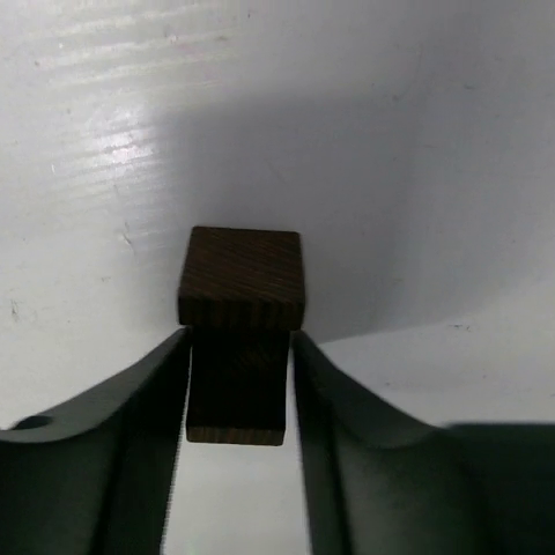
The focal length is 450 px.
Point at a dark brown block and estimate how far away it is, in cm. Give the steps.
Position in the image: (242, 282)
Opposite edges: (181, 275), (303, 282)
Size in the image = √((303 - 181)² + (282 - 275)²) = 122 px
Physical size ≈ 3.0 cm
Depth = focal length × physical size / size in the image = 450 × 3.0 / 122 = 11.1 cm
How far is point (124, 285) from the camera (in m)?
0.14
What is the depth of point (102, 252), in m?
0.13
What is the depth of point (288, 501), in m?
0.22
